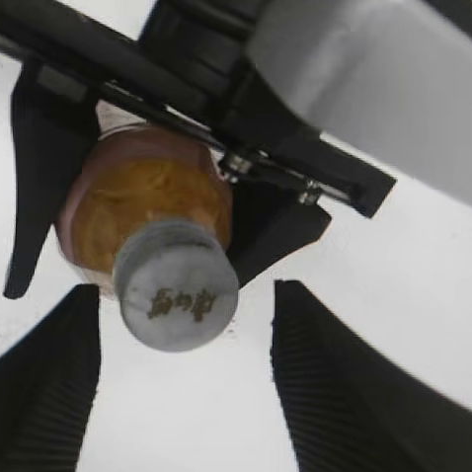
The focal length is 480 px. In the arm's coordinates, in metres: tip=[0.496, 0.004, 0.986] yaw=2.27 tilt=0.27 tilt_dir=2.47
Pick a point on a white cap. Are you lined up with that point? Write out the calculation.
White cap: at (176, 281)
Spot straight below the gripper: (190, 320)
Error right in the picture: about -0.005 m
Error up in the picture: about 0.013 m
Picture right, in the arm's axes = (cos(yaw), sin(yaw)) = (cos(2.27), sin(2.27)) = (-0.644, 0.765)
Picture up, in the arm's axes = (-sin(yaw), cos(yaw)) = (-0.765, -0.644)
Move = error right * picture right + error up * picture up = -0.005 * (-0.644, 0.765) + 0.013 * (-0.765, -0.644) = (-0.007, -0.012) m
New position = tip + move = (0.496, 0.004) + (-0.007, -0.012) = (0.489, -0.008) m
Distance to move = sqrt((-0.007)^2 + (-0.012)^2) = 0.014 m
Lined up (within 0.02 m)? 0.014 < 0.02, so yes
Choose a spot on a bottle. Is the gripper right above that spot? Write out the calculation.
Bottle: at (151, 262)
Spot straight below the gripper: (190, 320)
Error right in the picture: about -0.010 m
Error up in the picture: about 0.019 m
Picture right, in the arm's axes = (cos(yaw), sin(yaw)) = (cos(2.27), sin(2.27)) = (-0.644, 0.765)
Picture up, in the arm's axes = (-sin(yaw), cos(yaw)) = (-0.765, -0.644)
Move = error right * picture right + error up * picture up = -0.010 * (-0.644, 0.765) + 0.019 * (-0.765, -0.644) = (-0.008, -0.020) m
New position = tip + move = (0.496, 0.004) + (-0.008, -0.020) = (0.488, -0.016) m
Distance to move = sqrt((-0.008)^2 + (-0.020)^2) = 0.022 m
Lined up (within 0.02 m)? 0.022 >= 0.02, so no
